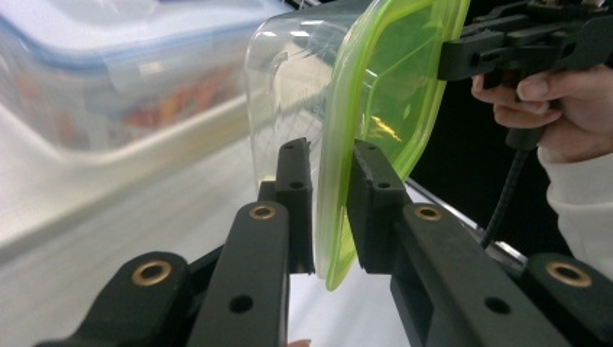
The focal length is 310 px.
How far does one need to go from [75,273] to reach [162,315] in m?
0.328

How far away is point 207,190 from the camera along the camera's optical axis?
43.1 centimetres

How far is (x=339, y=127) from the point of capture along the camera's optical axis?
0.336 feet

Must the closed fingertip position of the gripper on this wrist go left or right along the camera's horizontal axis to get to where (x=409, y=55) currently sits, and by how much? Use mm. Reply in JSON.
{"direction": "right", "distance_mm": 49}

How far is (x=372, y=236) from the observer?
0.088 meters

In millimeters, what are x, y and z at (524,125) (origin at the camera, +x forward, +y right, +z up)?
(235, 164, 37)

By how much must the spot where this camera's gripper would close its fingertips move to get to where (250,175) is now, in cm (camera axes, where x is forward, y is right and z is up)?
(36.7, -9.5, -0.1)

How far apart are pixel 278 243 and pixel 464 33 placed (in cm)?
19.9

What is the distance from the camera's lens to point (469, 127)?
0.689 meters

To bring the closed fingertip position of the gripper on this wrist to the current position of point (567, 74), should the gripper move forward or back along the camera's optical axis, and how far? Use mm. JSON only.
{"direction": "forward", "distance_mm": 75}

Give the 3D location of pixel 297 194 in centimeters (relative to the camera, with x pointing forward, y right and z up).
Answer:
(8.4, -0.3, -0.6)

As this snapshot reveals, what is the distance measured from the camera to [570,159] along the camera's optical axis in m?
0.255

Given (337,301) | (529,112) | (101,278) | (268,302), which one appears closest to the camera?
(268,302)

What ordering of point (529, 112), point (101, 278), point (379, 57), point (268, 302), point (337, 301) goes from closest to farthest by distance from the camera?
1. point (268, 302)
2. point (379, 57)
3. point (529, 112)
4. point (101, 278)
5. point (337, 301)

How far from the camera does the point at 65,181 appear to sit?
0.364 m

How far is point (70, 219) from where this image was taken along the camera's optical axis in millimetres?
335

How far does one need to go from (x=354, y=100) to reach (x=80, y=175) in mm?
399

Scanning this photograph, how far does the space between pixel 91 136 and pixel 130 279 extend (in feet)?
1.475

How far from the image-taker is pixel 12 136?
0.379 metres

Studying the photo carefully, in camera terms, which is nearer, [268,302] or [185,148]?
[268,302]

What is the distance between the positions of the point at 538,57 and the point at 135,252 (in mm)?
386

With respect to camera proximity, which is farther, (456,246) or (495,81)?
(495,81)

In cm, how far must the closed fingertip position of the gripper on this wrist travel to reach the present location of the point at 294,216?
3.1

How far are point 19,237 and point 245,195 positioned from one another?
0.798ft

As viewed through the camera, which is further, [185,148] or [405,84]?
[185,148]

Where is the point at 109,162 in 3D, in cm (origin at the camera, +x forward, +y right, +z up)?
(40.2, -25.5, 1.4)

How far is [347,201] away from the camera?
11.0 cm
